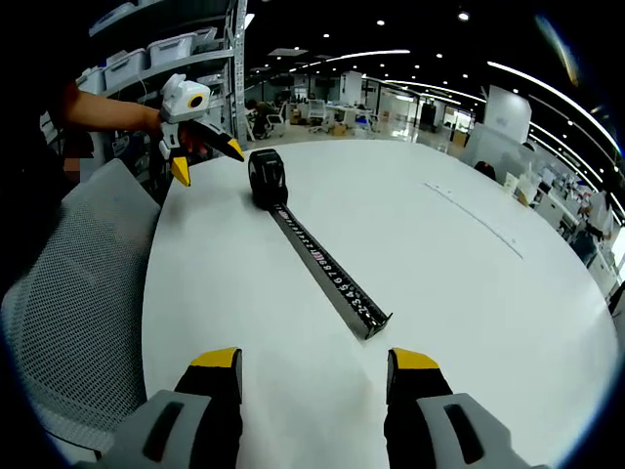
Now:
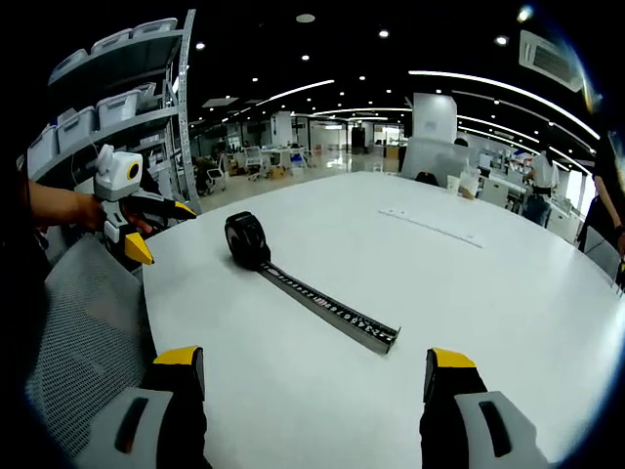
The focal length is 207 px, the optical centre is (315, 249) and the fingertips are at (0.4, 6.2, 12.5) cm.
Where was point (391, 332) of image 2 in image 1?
[380, 316]
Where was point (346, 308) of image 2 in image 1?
[341, 270]
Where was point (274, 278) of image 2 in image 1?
[282, 221]
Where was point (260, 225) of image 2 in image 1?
[282, 164]
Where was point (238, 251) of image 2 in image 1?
[254, 187]
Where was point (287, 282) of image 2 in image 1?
[293, 228]
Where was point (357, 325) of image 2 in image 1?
[345, 294]
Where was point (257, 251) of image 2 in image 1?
[273, 190]
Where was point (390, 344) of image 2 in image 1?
[371, 330]
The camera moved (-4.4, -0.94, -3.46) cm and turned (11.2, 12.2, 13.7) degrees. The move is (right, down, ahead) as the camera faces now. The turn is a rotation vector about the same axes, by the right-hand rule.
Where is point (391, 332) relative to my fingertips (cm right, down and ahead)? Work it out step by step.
Same point in image 1: (380, 316)
Lens distortion: too large to triangulate
Depth ~ 19.6 cm
Right of the camera ~ 8.1 cm
Down from the camera ~ 8.8 cm
Offset = (right, down, depth) - fingertips = (8.1, 8.8, 19.6) - (0.4, 6.2, 12.5) = (7.7, 2.6, 7.1) cm
Between the fingers? no
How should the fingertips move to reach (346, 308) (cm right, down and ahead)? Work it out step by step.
Same point in image 1: (341, 270)
Lens distortion: small
Without the rotation = (341, 270) rotated by (-11.2, -12.2, -13.7) degrees = (307, 310)
Disparity in x = 307 - 346 = -39 px
Pixels from centre = 307 - 315 = -8 px
Depth = (focal length * move right - pixels from centre * move ahead) / disparity = (207 * (-4.4) - (-8) * (-3.46)) / (-39) = (-910.8 - 27.68) / (-39) = -938.48 / (-39) = 24.1 cm
Right of the camera ~ 3.7 cm
Down from the camera ~ 7.1 cm
Offset = (right, down, depth) - fingertips = (3.7, 7.1, 24.1) - (0.4, 6.2, 12.5) = (3.3, 0.9, 11.6) cm
Between the fingers? no
